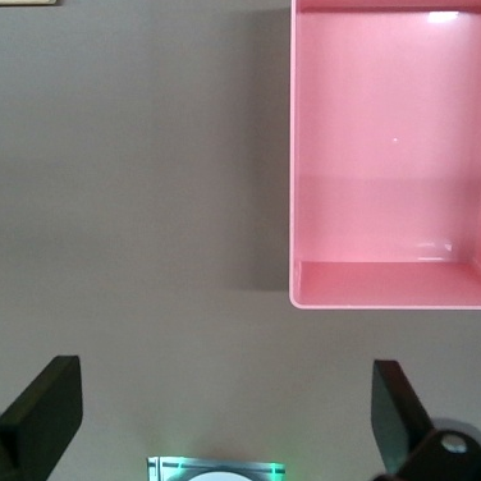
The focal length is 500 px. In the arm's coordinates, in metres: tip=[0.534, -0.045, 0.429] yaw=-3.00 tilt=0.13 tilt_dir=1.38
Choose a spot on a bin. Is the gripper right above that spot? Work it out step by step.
Bin: at (293, 134)
Going straight down, the gripper lands at: (266, 153)
Error right in the image ≈ 0.029 m
Error up in the image ≈ 0.032 m
Image right, in the arm's axes = (cos(yaw), sin(yaw)) = (cos(-3.00), sin(-3.00)) = (-0.990, -0.141)
Image up, in the arm's axes = (-sin(yaw), cos(yaw)) = (0.141, -0.990)
Move = error right × image right + error up × image up = 0.029 × (-0.990, -0.141) + 0.032 × (0.141, -0.990) = (-0.024, -0.036) m
Target = tip + move = (0.534, -0.045) + (-0.024, -0.036) = (0.510, -0.081) m
Length of the move = √((-0.024)² + (-0.036)²) = 0.043 m
Lined up (within 0.02 m)? 0.043 ≥ 0.02, so no
